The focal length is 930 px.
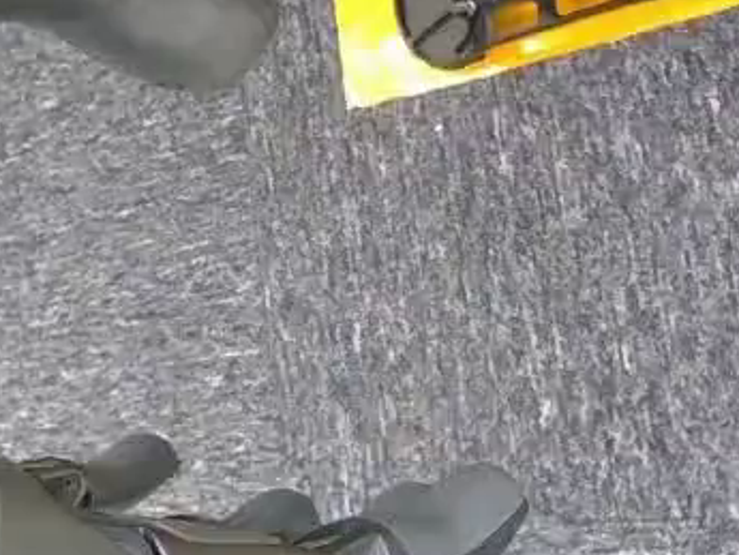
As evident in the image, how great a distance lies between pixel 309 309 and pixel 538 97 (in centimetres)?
22.7

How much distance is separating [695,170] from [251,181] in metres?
0.327

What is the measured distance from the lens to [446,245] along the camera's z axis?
652 millimetres

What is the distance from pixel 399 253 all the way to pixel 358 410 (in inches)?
4.66

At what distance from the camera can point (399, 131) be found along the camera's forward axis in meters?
0.670

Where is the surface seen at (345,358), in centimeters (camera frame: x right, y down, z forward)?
(-1.9, 6.0, 68.8)

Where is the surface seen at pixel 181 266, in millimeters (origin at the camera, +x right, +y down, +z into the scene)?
(-159, -9, 765)

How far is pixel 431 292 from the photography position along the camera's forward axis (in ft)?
2.155

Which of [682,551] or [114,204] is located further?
[114,204]

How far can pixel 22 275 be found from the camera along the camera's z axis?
0.858 m

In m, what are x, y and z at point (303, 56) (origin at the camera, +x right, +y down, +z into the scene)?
(-0.053, -0.170, 0.711)

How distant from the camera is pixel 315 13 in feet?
2.318

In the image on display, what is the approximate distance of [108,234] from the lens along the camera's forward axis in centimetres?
80.5

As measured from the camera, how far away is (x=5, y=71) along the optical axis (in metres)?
0.879

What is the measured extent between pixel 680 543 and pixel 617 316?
14.0cm

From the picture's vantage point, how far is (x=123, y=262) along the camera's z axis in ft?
2.614

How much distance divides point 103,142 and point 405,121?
0.301 m

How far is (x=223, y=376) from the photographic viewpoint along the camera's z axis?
741mm

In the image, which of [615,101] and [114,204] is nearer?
[615,101]

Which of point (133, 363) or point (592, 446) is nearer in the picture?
point (592, 446)
